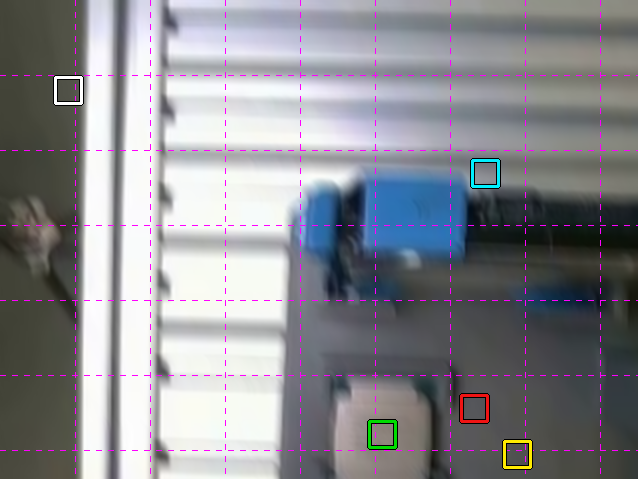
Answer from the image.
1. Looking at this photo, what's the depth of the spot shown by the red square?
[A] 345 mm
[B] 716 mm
A
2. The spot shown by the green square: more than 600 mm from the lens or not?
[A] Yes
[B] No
B
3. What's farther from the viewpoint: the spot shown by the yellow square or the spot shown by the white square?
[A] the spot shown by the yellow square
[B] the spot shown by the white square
B
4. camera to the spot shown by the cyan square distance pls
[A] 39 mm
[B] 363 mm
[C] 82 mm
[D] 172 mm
B
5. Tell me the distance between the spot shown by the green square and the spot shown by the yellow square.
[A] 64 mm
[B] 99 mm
A
